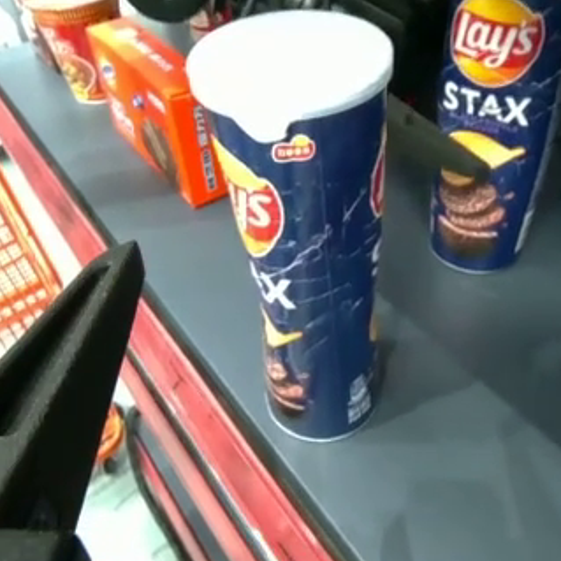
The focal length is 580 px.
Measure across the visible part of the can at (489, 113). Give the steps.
Physical size ≈ 6.6 cm
Edges: (438, 105), (552, 123)
Size in pixels = √((552 - 438)² + (123 - 105)²) = 115 px
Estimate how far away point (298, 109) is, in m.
0.168
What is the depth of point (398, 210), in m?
0.463
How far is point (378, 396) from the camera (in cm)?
34.5
